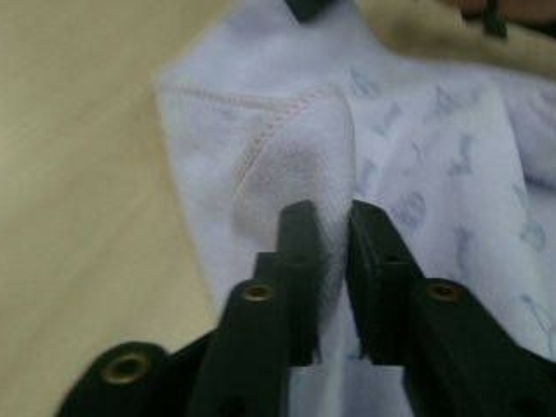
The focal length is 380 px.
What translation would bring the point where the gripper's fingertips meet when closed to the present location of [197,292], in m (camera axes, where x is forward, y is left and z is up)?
(0.043, 0.047, -0.027)

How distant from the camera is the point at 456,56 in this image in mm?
289

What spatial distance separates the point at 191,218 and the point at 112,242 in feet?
0.114

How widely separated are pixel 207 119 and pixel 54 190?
0.254 ft

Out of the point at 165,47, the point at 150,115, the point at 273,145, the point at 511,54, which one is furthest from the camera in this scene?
the point at 511,54

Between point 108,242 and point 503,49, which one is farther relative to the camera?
point 503,49

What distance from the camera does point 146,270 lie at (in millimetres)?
159

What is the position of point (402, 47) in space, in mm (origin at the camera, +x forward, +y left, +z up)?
(285, -95, 123)

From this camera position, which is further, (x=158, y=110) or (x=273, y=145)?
(x=158, y=110)

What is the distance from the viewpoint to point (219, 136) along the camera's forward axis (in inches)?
6.51

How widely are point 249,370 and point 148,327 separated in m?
0.108

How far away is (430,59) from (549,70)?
108 mm

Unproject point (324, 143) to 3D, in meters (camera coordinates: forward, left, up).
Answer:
(0.118, -0.015, 0.021)

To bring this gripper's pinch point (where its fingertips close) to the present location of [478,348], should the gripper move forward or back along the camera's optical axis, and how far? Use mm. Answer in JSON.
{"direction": "back", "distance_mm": 60}

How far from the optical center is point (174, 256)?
0.538 feet

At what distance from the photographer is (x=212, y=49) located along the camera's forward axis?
0.677 ft

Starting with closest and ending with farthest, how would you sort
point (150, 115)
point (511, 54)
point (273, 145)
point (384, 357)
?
point (384, 357) → point (273, 145) → point (150, 115) → point (511, 54)

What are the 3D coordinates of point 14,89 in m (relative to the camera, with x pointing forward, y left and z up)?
(0.208, 0.142, 0.064)

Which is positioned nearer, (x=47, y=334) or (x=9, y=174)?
(x=47, y=334)

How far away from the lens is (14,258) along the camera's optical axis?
0.508 ft

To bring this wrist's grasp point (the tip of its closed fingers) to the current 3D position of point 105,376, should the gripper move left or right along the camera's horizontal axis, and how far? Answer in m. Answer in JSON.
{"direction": "left", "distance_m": 0.038}

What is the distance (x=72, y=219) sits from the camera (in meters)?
0.168

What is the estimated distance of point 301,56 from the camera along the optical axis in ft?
0.726

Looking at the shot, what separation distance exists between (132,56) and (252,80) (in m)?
0.089

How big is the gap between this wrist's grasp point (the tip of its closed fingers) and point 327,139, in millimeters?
30

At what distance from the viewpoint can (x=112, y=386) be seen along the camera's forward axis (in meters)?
0.051
